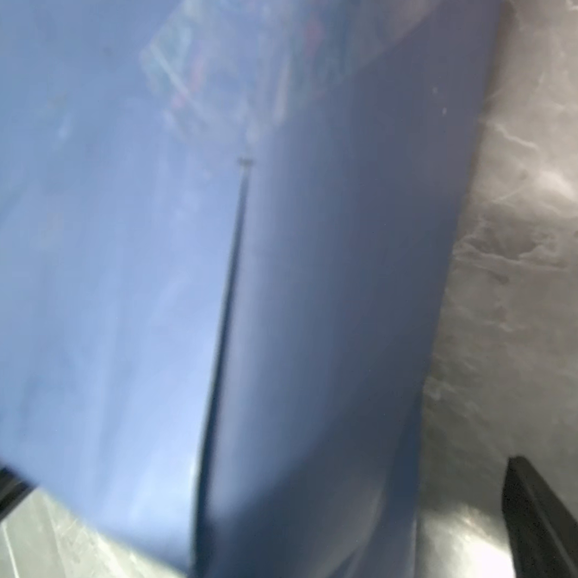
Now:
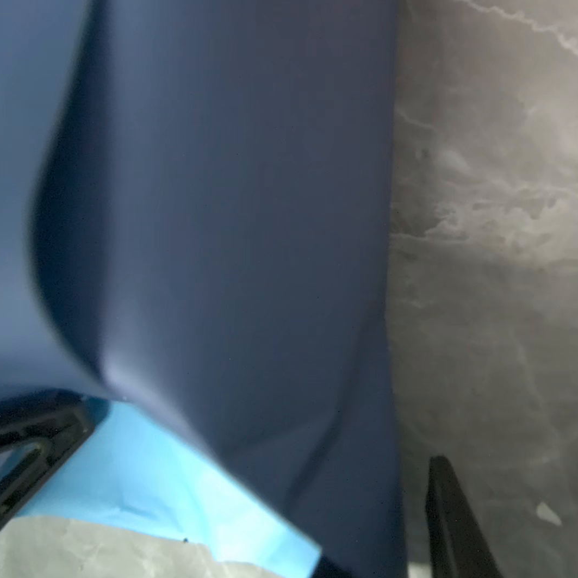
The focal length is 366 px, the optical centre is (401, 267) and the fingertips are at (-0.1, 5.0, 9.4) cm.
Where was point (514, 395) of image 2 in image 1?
out of view
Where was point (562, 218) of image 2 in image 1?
out of view
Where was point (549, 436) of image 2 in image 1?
out of view
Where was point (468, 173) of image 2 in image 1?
[572, 198]
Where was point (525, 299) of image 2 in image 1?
out of view
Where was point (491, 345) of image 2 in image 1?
out of view
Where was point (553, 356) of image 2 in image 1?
out of view
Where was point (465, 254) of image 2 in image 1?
[562, 282]
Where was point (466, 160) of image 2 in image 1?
[570, 183]
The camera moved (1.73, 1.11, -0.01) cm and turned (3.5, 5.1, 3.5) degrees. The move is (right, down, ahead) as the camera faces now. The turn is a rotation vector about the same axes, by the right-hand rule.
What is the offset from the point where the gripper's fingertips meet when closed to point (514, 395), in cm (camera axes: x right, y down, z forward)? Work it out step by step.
Same point in image 1: out of view, so can't triangulate
Depth by eye ≈ 9.7 cm
Right of the camera ≈ 3.0 cm
Down from the camera ≈ 3.2 cm
Offset = (right, down, depth) − fingertips = (3.0, 3.2, 9.7) − (-0.1, 5.0, 9.4) = (3.1, -1.8, 0.3) cm
Would the fingertips close on that exact spot? maybe
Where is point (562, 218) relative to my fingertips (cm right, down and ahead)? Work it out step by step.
Same point in image 1: out of view, so can't triangulate
Depth by eye ≈ 9.5 cm
Right of the camera = (x − centre x) × depth / focal length = (562 − 401) × 9.5 / 366 = 4.2 cm
Down from the camera = (y − centre y) × depth / focal length = (218 − 267) × 9.5 / 366 = -1.3 cm
Offset = (right, down, depth) − fingertips = (4.2, -1.3, 9.5) − (-0.1, 5.0, 9.4) = (4.3, -6.3, 0.1) cm
Would the fingertips close on that exact spot? no
